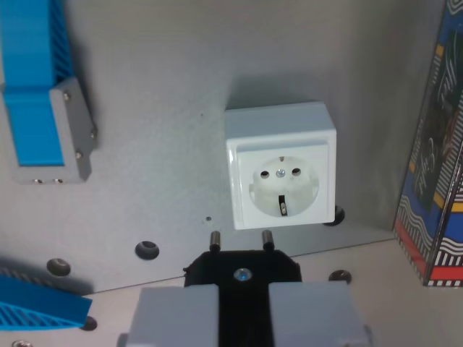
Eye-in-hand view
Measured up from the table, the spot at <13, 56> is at 2.8 cm.
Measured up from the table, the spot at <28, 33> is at 2.4 cm.
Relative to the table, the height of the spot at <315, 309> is 19.5 cm.
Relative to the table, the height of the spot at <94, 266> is 0.0 cm.
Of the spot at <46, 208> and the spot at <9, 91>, the spot at <9, 91> is higher.
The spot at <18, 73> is 3.0 cm above the table.
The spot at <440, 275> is 6.2 cm above the table.
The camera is 26.6 cm above the table.
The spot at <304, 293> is 18.9 cm above the table.
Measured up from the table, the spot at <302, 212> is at 5.1 cm.
